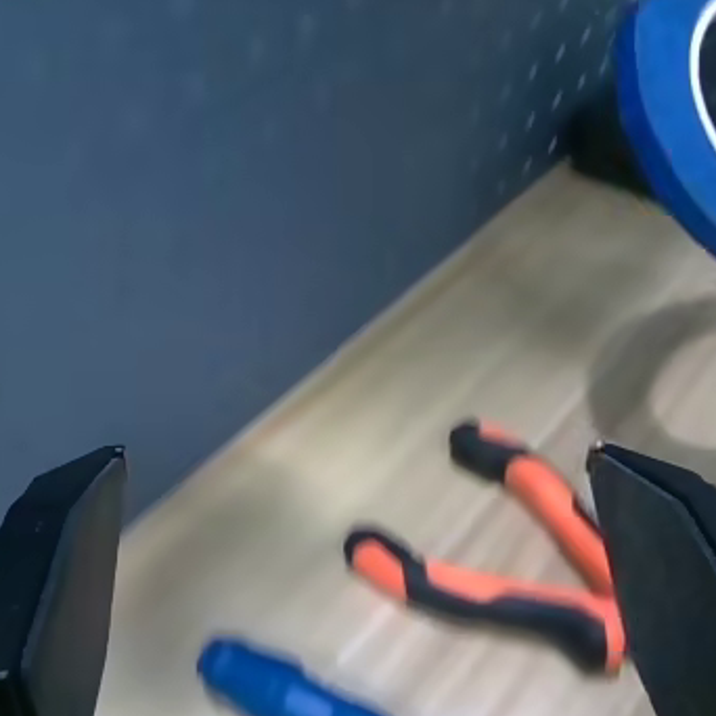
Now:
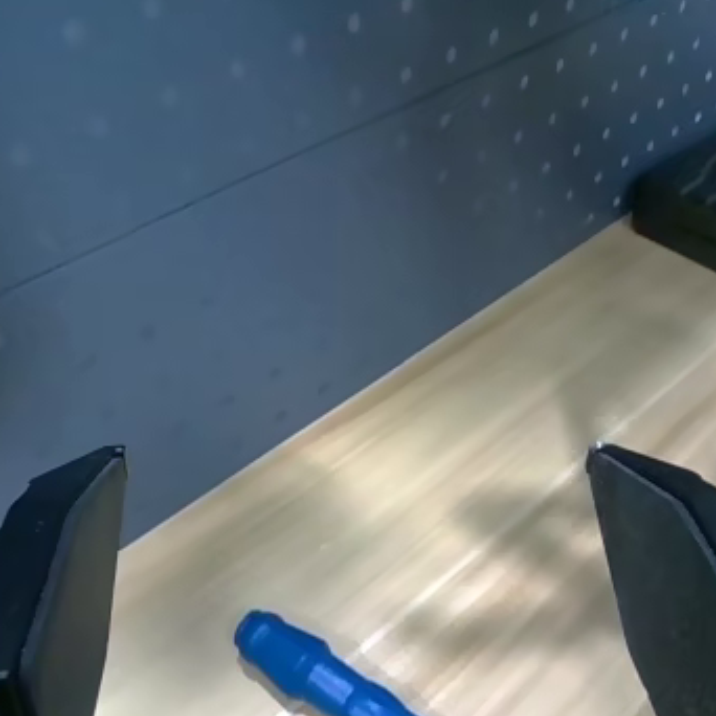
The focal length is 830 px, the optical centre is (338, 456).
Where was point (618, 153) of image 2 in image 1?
[550, 92]
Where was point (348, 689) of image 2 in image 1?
[328, 710]
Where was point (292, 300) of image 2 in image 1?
[216, 290]
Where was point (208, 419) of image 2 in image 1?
[142, 431]
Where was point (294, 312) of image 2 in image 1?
[221, 303]
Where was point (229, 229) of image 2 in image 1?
[133, 219]
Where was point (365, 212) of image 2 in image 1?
[285, 184]
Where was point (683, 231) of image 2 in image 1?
[626, 168]
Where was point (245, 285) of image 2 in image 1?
[162, 280]
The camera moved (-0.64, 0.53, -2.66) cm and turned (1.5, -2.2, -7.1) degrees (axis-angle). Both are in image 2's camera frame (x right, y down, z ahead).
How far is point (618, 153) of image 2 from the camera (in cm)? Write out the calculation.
Match in image 1: (550, 92)
Lens distortion: small
Without the rotation = (550, 92) rotated by (-1.5, 2.2, 7.1) degrees = (624, 144)
Disparity in y = 144 − 153 = -9 px, too small to triangulate
Depth by eye ≈ 43.8 cm
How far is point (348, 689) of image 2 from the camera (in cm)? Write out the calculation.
Match in image 1: (328, 710)
Lens distortion: small
Without the rotation = (328, 710) rotated by (-1.5, 2.2, 7.1) degrees = (327, 733)
Disparity in y = 733 − 689 = 44 px
Pixels from centre = 733 − 456 = 277 px
Depth = (focal length × move down − pixels from centre × move ahead) / disparity = (830 × 0.53 − 277 × (-2.66)) / 44 = (439.9 − (-736.82)) / 44 = 1176.72 / 44 = 26.7 cm
